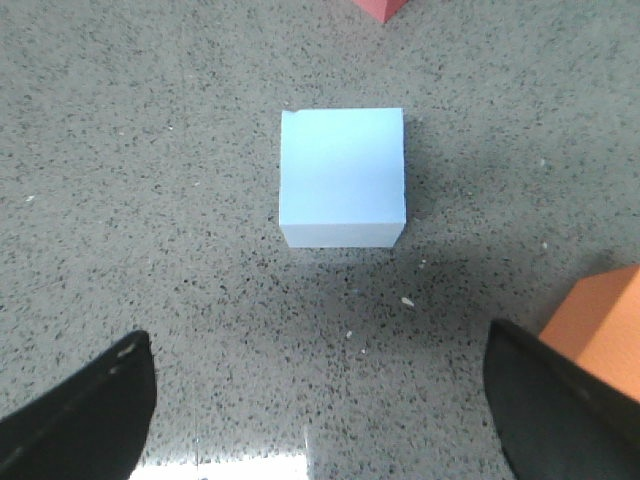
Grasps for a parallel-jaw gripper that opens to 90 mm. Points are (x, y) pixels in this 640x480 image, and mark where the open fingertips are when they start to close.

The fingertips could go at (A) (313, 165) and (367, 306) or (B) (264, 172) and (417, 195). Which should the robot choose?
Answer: B

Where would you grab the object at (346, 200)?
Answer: [[265, 185], [416, 184]]

